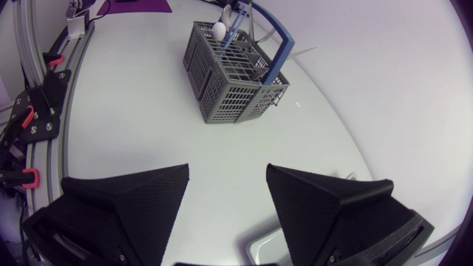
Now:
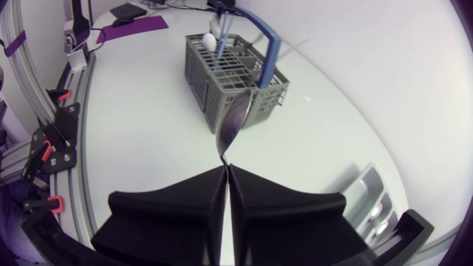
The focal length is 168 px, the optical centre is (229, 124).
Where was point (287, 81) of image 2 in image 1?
[286, 83]
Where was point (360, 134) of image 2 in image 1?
[343, 146]
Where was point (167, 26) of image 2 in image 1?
[170, 11]
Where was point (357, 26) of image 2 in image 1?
[356, 45]
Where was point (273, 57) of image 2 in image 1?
[284, 56]
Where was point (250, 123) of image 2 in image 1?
[244, 117]
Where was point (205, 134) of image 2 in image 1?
[197, 123]
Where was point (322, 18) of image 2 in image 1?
[324, 32]
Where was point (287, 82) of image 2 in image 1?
[286, 84]
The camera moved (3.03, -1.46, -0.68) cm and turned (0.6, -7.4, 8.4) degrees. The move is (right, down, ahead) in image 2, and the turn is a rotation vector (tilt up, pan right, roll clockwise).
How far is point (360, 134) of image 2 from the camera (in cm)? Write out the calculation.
Match in image 1: (343, 146)
Lens distortion: too large to triangulate
Depth by eye ≈ 45.8 cm
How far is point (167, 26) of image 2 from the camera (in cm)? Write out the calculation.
Match in image 1: (170, 11)
Lens distortion: too large to triangulate
Depth by eye ≈ 65.0 cm
